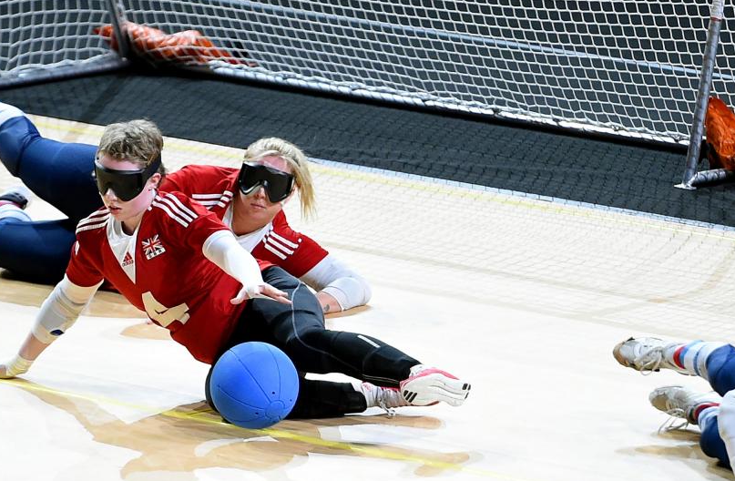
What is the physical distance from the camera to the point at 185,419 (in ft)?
28.3

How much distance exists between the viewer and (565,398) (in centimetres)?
936

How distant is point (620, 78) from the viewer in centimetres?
2044

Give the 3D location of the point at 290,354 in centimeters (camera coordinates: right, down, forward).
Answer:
(-23, 35, 856)

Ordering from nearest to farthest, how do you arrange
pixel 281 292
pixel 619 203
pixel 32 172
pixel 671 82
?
pixel 281 292, pixel 32 172, pixel 619 203, pixel 671 82

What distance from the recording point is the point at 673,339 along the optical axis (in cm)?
1056

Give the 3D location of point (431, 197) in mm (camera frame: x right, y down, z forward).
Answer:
(333, -226, 14718)

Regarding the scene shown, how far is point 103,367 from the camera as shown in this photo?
31.3ft

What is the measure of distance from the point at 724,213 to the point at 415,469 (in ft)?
22.6

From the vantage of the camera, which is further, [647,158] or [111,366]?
[647,158]

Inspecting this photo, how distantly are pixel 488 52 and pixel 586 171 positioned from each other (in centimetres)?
569

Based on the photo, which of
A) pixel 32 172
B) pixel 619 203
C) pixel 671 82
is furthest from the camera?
pixel 671 82

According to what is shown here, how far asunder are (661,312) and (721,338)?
0.66 m

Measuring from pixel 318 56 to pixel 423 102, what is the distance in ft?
7.51

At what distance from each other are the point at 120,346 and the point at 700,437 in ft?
7.90

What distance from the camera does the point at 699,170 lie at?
1633 cm

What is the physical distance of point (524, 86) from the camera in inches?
779

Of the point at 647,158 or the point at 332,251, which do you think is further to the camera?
the point at 647,158

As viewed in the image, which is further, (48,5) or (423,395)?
(48,5)

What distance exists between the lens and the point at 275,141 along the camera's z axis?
32.9ft

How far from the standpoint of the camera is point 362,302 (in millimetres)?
11063

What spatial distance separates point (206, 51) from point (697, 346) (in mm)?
10973

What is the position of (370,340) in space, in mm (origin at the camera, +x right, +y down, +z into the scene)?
(8, 298, 8405)
